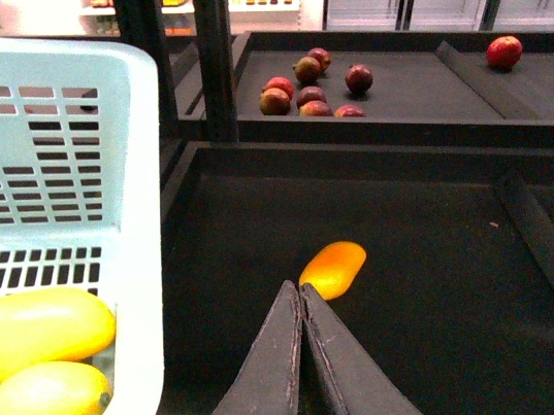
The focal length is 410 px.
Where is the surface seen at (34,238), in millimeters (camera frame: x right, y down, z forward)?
(-228, 29, 377)

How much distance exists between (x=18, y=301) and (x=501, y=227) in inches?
28.91

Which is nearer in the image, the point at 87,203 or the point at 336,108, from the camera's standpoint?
the point at 87,203

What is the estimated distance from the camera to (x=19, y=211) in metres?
0.370

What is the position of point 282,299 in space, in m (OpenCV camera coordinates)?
(0.001, 0.020, 0.089)

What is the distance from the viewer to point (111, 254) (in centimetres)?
37.4

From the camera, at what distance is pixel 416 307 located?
57.6 cm

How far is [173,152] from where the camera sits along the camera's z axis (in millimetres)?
833

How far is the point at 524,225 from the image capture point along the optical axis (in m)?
0.725

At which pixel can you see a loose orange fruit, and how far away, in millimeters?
(334, 269), 612 millimeters

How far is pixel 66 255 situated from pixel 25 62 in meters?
0.178

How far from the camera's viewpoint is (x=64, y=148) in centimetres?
32.3

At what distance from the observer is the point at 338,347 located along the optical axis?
0.248 ft

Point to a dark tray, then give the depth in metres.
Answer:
(428,263), 0.650 metres

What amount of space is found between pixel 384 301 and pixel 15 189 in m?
0.466

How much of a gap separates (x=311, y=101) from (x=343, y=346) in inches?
39.50

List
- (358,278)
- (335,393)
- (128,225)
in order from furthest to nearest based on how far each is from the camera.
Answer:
(358,278)
(128,225)
(335,393)

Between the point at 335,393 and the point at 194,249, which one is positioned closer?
the point at 335,393

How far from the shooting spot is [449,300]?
592 millimetres
